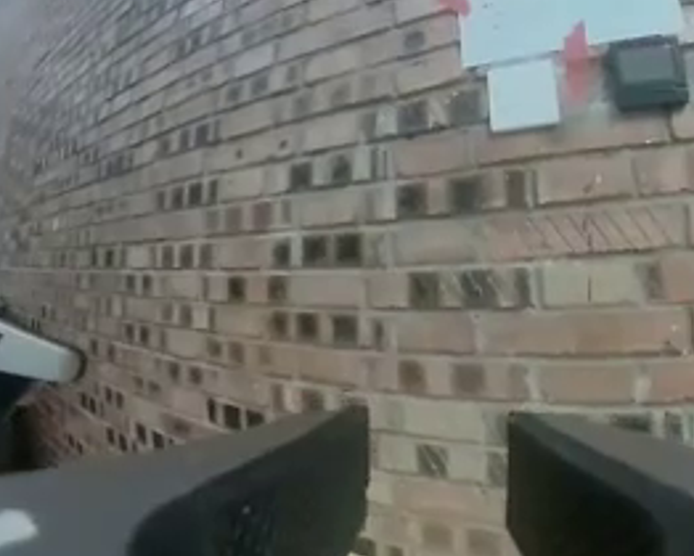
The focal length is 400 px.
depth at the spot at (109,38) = 1138 mm
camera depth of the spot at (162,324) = 884 mm
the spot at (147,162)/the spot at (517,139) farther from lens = the spot at (147,162)
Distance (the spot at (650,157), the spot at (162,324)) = 943 mm
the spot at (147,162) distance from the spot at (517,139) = 856 mm
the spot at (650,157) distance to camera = 355 mm
